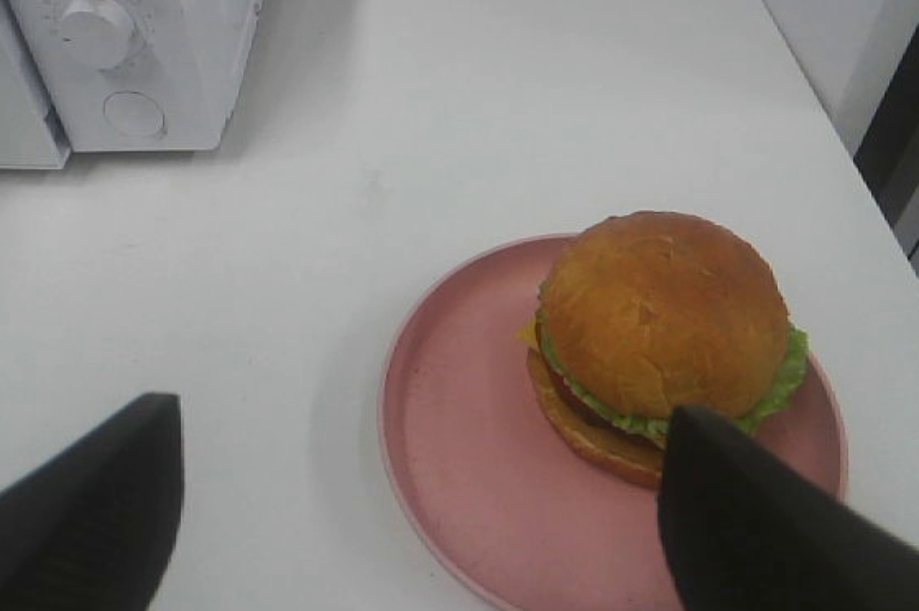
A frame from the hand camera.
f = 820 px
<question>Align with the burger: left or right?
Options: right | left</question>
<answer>right</answer>
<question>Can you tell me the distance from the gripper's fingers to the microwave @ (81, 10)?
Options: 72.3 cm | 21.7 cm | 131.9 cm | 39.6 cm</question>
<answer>39.6 cm</answer>
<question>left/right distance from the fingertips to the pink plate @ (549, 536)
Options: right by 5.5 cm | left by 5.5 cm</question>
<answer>right by 5.5 cm</answer>
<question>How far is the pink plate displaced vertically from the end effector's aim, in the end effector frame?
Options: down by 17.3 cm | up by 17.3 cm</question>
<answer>down by 17.3 cm</answer>
